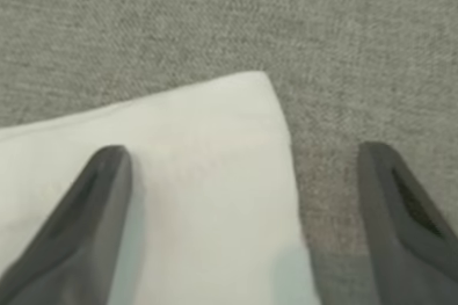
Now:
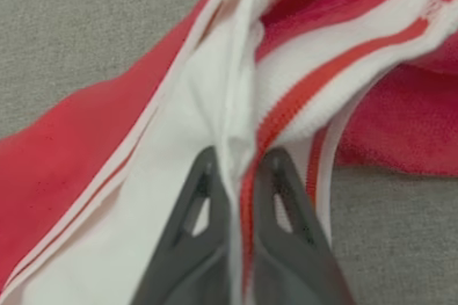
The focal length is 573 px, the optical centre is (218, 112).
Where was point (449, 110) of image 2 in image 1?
out of view
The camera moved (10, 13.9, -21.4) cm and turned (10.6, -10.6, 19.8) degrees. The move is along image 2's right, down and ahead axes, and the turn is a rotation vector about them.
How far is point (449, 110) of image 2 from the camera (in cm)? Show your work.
In image 1: out of view, so can't triangulate
Estimated depth ≈ 17.3 cm
